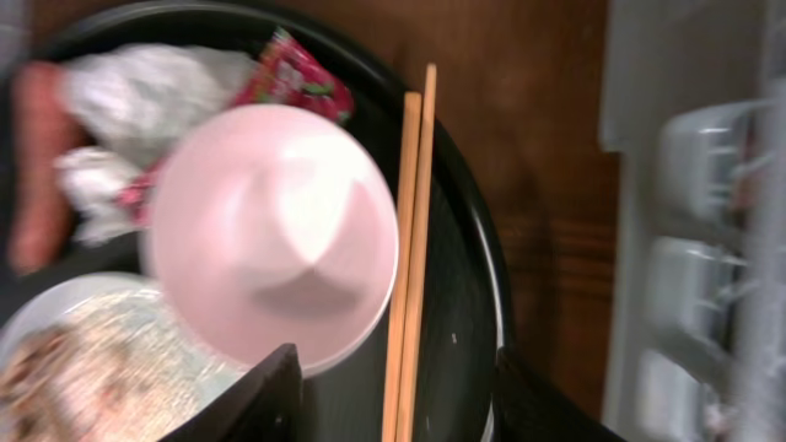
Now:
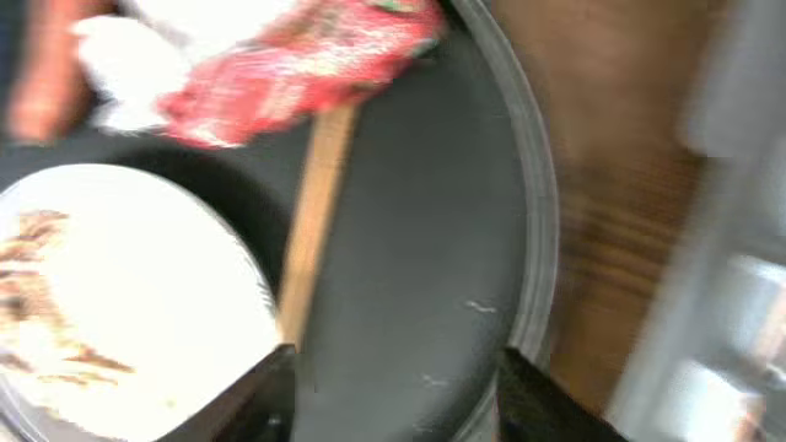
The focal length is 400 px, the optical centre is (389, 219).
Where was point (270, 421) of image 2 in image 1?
on the gripper
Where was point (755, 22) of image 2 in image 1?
[615, 37]
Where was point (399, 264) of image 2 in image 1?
hidden
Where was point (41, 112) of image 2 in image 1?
[32, 244]
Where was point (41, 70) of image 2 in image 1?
[30, 207]
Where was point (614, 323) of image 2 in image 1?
[585, 331]
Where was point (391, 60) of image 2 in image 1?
hidden
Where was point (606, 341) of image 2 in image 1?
[583, 351]
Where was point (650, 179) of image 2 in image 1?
[577, 187]
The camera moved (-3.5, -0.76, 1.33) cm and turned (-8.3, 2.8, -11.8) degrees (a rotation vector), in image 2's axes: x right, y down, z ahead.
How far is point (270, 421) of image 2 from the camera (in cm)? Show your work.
Match in image 1: it moves with the camera, so can't triangulate
Estimated depth: about 7.7 cm
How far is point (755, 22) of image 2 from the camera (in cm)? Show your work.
Match in image 1: (615, 37)
Lens distortion: small
Without the rotation = (615, 37) rotated by (8.3, -2.8, 11.8) degrees = (644, 21)
Parallax in x = 644 - 755 = -111 px
Pixels from centre = 644 - 389 = 255 px
Depth = (focal length * move right - pixels from centre * move ahead) / parallax = (400 * (-3.5) - 255 * 1.33) / (-111) = (-1400 - 339.15) / (-111) = -1739.15 / (-111) = 15.7 cm
